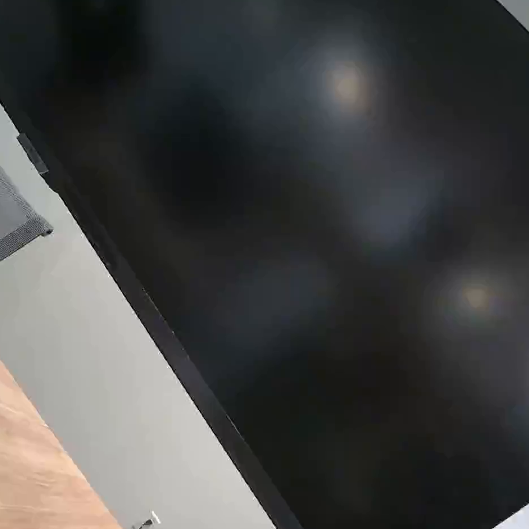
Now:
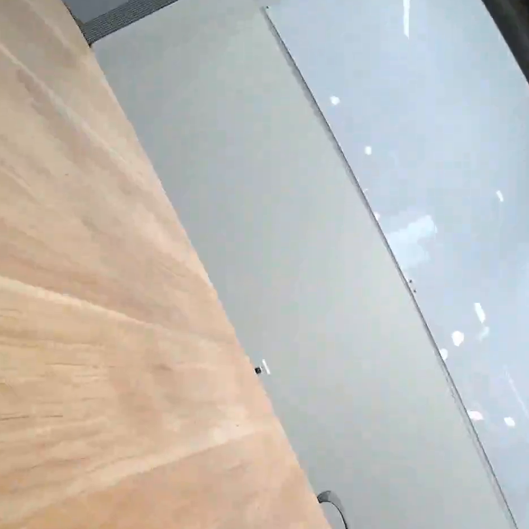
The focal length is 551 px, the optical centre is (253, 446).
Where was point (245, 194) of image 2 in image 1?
[114, 369]
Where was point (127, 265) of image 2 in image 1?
[17, 493]
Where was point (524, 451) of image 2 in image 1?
out of view
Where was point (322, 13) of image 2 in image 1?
hidden
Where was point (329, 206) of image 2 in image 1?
hidden
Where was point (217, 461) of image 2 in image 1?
out of view
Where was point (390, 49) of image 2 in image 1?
hidden
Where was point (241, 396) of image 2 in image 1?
out of view
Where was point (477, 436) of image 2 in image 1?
out of view
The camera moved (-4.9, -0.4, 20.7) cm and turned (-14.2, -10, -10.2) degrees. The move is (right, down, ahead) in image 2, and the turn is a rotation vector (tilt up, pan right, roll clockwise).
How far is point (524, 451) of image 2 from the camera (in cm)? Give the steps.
Match in image 1: out of view, so can't triangulate
Depth by eye ≈ 228.6 cm
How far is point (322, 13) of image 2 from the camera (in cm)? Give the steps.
Match in image 1: hidden, so can't triangulate
Depth by eye ≈ 226.8 cm
